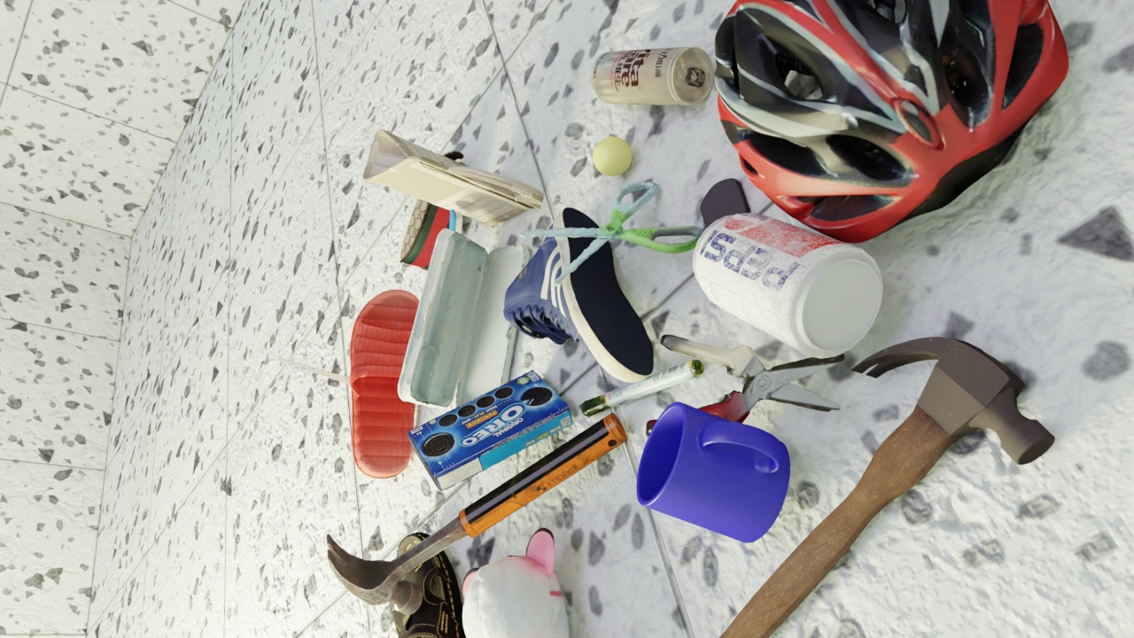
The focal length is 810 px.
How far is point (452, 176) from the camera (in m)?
0.881
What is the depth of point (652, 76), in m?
0.781
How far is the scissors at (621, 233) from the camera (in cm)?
75.5
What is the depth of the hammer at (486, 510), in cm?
76.9
